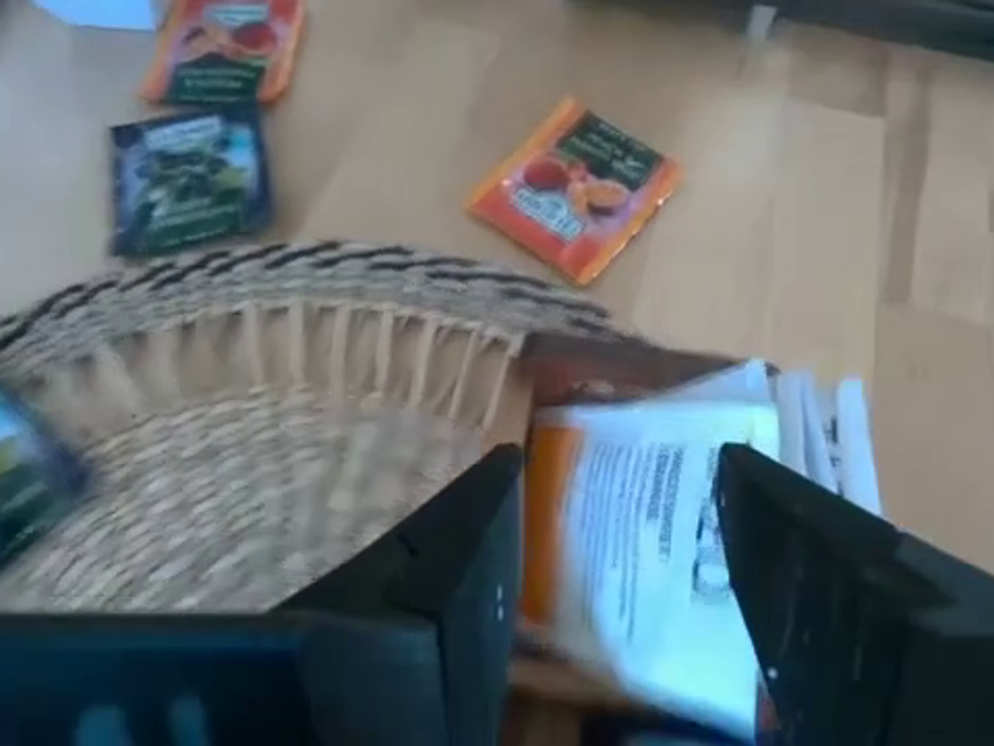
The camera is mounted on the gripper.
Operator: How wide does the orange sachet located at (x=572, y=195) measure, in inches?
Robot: 2.5 inches.
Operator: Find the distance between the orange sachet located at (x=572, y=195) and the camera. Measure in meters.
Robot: 0.282 meters.
